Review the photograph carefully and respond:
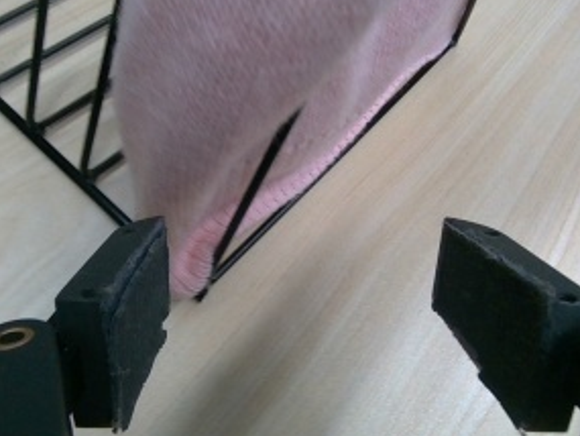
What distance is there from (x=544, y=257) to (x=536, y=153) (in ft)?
0.181

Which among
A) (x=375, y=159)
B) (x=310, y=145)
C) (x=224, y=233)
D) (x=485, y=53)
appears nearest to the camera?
(x=224, y=233)

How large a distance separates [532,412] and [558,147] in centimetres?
18.3

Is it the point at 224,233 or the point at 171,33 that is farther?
the point at 224,233

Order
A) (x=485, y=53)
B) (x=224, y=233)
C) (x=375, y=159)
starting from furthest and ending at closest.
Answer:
(x=485, y=53) > (x=375, y=159) > (x=224, y=233)

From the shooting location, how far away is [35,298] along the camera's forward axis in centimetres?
14.9

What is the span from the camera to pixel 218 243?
14.3cm

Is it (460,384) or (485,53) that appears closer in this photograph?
(460,384)

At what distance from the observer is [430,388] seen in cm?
15.8

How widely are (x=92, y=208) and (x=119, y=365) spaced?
0.370ft

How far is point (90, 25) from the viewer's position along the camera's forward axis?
0.205 m

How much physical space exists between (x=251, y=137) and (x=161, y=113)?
0.061 ft

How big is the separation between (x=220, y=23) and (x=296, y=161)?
0.104 meters

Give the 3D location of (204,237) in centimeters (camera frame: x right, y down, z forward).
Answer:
(-2.7, 0.6, 13.7)

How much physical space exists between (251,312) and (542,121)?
17.6cm

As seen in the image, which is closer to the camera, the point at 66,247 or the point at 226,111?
the point at 226,111

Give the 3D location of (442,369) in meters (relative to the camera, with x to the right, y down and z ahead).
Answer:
(0.055, 0.055, 0.161)

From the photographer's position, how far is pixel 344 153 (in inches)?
7.79

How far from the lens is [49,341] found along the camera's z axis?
0.204ft

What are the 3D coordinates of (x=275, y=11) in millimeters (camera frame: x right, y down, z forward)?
(-2, -32, 69)

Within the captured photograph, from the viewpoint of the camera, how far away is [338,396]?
0.151 m

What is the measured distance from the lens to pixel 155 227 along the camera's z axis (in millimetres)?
91

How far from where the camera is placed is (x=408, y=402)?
0.154 meters
